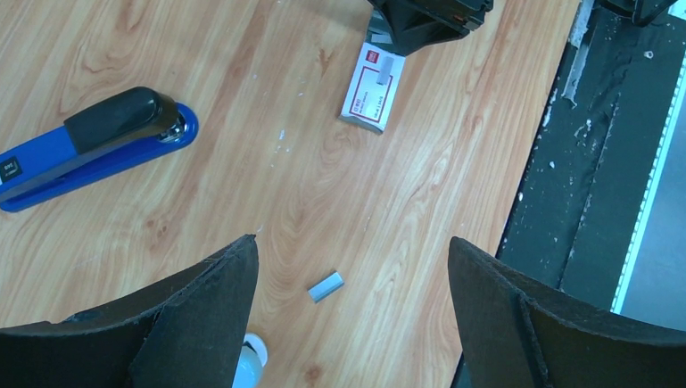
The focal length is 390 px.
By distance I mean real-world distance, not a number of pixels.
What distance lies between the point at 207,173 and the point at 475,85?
24.6 centimetres

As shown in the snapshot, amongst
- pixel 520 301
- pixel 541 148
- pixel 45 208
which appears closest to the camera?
pixel 520 301

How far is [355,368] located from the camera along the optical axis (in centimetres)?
31.6

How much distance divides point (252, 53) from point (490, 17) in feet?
0.72

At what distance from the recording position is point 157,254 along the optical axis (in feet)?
1.00

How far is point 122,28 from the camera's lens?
0.32 m

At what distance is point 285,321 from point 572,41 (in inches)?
14.48

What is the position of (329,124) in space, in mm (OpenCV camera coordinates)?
(-11, -59, 329)

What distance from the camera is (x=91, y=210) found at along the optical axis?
0.994 feet

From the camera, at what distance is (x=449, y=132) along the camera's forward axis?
340 mm

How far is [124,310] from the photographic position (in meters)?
0.08

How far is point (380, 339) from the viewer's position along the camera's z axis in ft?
1.05

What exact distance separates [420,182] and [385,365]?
15.7 cm

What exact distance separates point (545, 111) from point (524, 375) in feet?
1.08

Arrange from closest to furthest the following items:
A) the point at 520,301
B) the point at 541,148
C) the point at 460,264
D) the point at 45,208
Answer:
the point at 520,301 < the point at 460,264 < the point at 45,208 < the point at 541,148

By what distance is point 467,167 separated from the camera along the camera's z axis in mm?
340

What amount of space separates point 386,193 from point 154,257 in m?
0.19

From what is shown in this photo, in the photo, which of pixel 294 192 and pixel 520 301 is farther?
pixel 294 192

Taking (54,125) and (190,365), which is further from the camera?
(54,125)

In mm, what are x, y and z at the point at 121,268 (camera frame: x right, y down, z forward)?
(-171, 58, 302)

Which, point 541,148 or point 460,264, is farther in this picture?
point 541,148

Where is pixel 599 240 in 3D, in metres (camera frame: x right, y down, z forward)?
(0.235, 0.043, 0.343)

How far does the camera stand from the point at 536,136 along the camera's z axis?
0.35 meters
